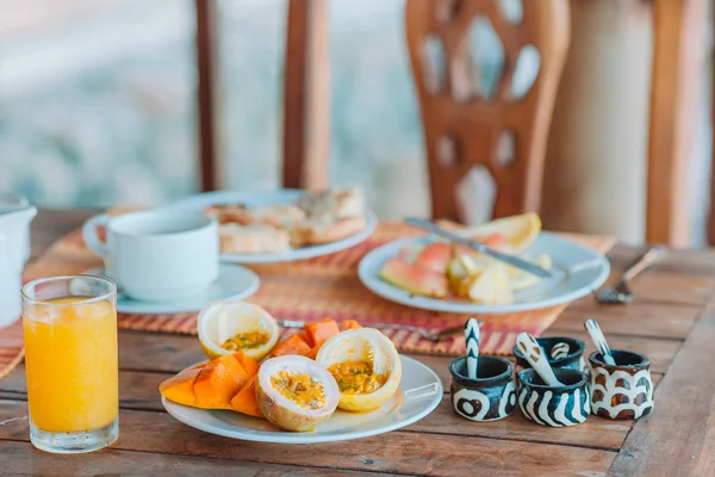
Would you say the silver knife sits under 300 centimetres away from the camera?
yes

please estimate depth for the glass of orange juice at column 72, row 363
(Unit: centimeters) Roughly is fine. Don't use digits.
one hundred eleven centimetres

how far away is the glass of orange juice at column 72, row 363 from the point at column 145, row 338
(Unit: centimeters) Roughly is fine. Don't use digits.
twenty-five centimetres

